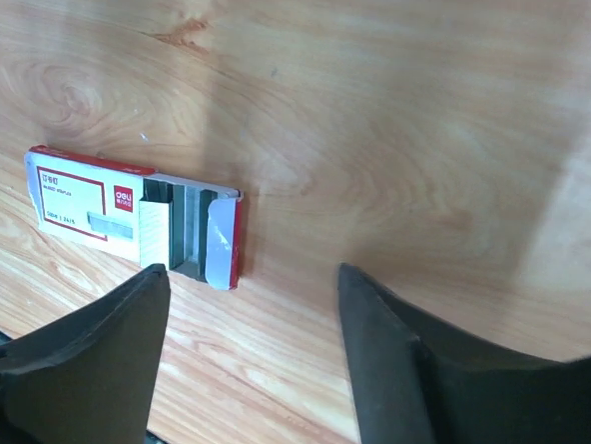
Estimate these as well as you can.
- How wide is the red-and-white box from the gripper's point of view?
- 1.6 in
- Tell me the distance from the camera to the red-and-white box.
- 6.6 in
